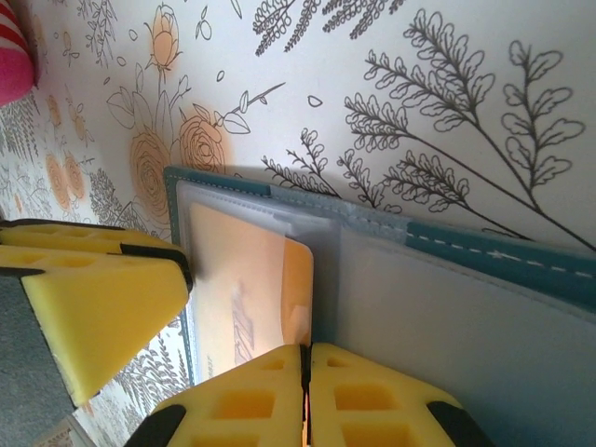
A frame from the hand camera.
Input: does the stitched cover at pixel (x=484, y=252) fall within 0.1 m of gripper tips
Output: Yes.
